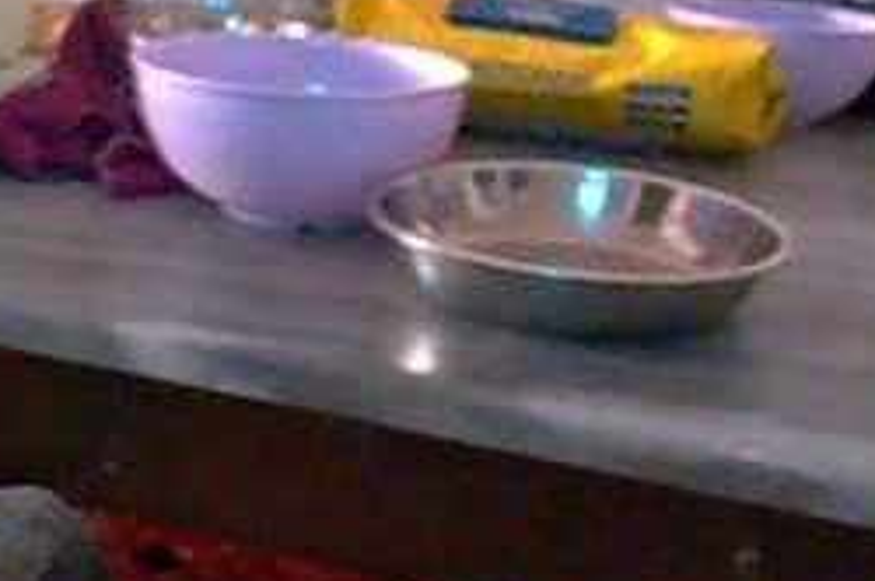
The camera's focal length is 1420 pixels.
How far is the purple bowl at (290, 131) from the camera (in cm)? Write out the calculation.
Actual span ≈ 12.0 cm
Edges: (152, 131), (453, 131)
Span in pixels = 453 - 152 = 301 px
Distance = focal length * actual span / span in pixels = 1420 * 12.0 / 301 = 56.6 cm
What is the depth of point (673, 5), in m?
0.867
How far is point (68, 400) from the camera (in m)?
0.502
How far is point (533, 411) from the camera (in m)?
0.436
